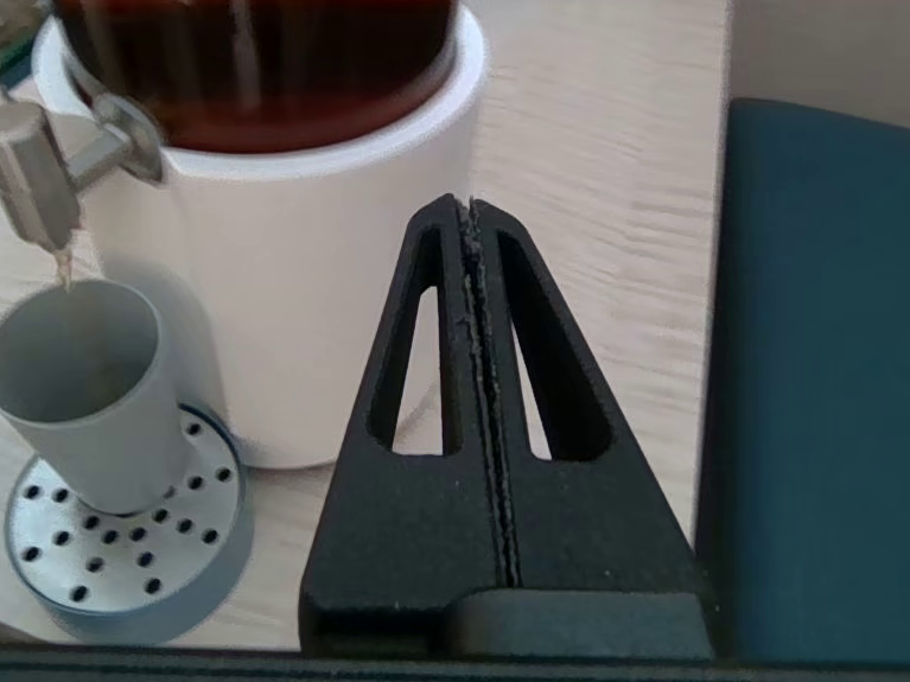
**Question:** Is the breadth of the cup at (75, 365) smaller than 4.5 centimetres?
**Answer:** no

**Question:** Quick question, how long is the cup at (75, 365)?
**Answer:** It measures roughly 11.8 centimetres.

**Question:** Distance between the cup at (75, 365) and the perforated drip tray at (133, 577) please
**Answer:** That's roughly 10.7 centimetres.

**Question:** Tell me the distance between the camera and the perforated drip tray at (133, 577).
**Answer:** 37.1 centimetres, roughly.

